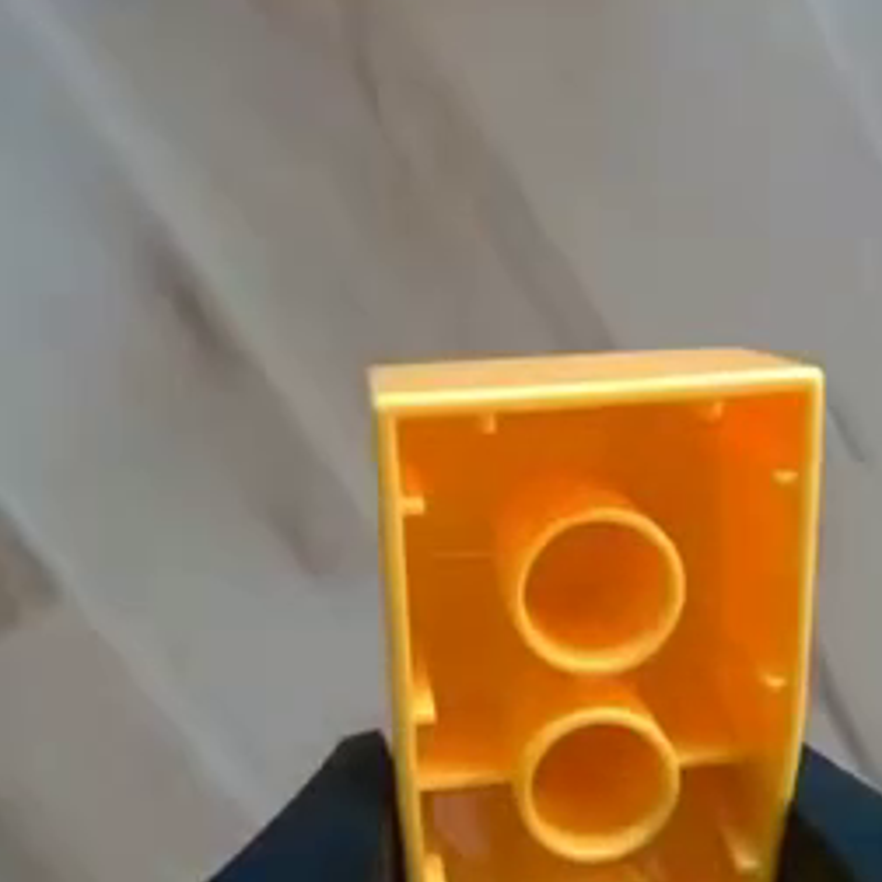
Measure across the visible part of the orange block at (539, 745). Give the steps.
Real size ≈ 3.0 cm
Edge pixels: (399, 755), (798, 729)
Size in pixels = √((798 - 399)² + (755 - 729)²) = 400 px
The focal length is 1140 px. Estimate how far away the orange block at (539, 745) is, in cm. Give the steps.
Distance from the camera = focal length × real size / size in pixels = 1140 × 3.0 / 400 = 8.6 cm
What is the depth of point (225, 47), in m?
0.15
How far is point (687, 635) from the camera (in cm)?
8.9
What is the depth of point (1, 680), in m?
0.17
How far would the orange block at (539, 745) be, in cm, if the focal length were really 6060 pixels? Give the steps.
Distance from the camera = focal length × real size / size in pixels = 6060 × 3.0 / 400 = 45.5 cm
